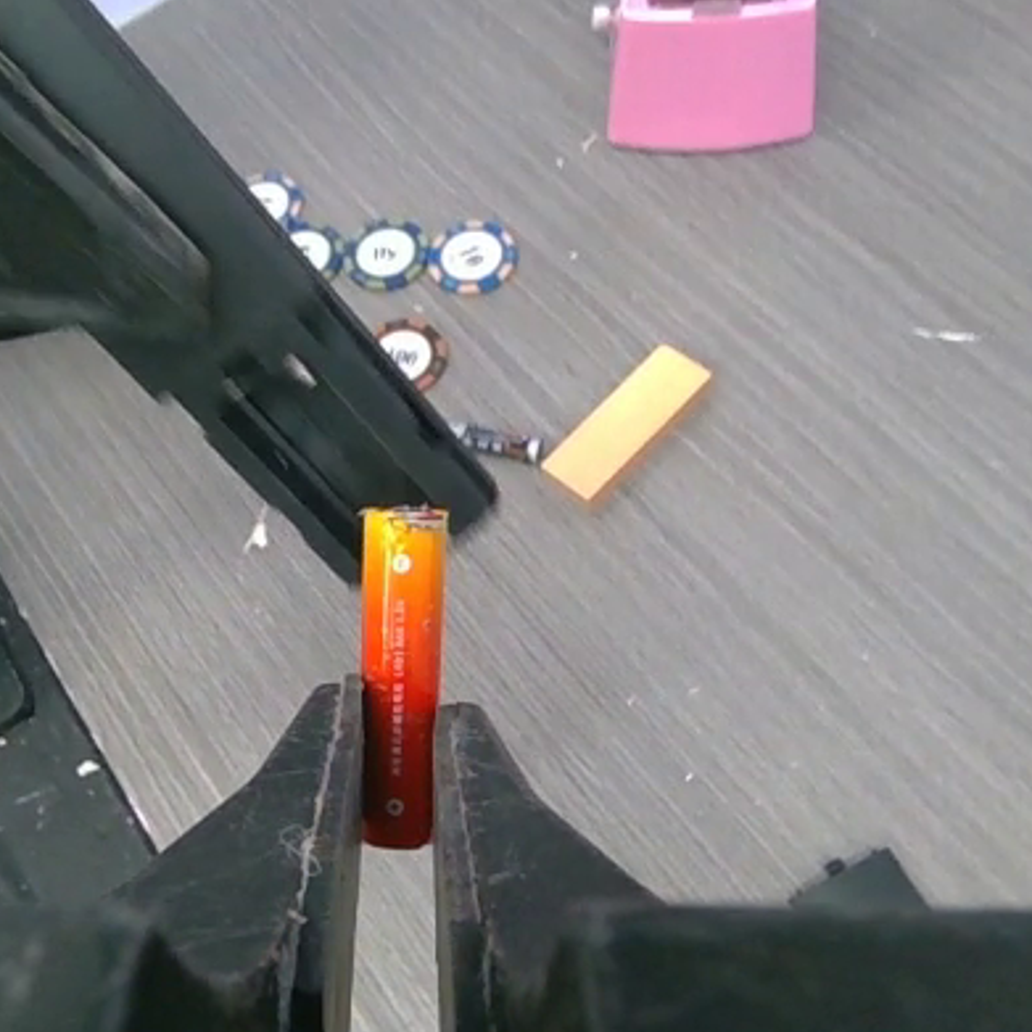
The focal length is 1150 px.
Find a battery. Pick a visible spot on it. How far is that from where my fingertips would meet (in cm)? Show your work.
Where the fingertips would meet: at (397, 719), depth ≈ 14.9 cm
Battery: at (402, 531), depth ≈ 13.9 cm
Forward = object depth - fingertip depth = 13.9 - 14.9 = -1.0 cm
Right of the fingertips ≈ 0.1 cm
Down from the fingertips ≈ -2.4 cm
Total distance = √(forward² + right² + down²) = √((-1.0)² + 0.1² + (-2.4)²) = 2.6 cm
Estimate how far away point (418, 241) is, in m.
0.53
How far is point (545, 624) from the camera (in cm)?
43.9
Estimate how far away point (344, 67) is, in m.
0.58
